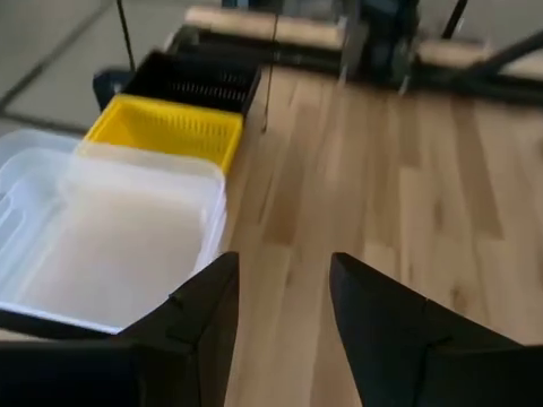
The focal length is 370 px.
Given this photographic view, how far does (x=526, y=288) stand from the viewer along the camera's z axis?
434mm

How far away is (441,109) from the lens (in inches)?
25.01

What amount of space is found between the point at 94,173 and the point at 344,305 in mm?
304

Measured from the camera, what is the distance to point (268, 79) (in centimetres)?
65.3

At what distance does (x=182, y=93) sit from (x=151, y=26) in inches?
87.17

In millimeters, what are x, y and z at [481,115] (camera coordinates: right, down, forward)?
(355, -149, 631)

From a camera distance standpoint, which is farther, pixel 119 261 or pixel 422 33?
pixel 422 33

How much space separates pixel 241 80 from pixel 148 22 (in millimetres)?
2310

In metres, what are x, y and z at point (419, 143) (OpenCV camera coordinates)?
(0.229, -0.094, 0.578)

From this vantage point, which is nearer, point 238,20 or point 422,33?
point 422,33

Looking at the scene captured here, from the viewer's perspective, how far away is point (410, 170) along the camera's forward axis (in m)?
0.541

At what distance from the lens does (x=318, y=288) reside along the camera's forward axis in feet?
1.369

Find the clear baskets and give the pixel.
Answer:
(65, 244)

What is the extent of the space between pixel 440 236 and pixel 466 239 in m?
0.033

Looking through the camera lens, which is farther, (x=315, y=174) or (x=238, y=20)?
(x=238, y=20)

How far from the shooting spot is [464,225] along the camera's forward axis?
1.590ft

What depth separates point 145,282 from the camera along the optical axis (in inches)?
14.42

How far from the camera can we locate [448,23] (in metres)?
0.631
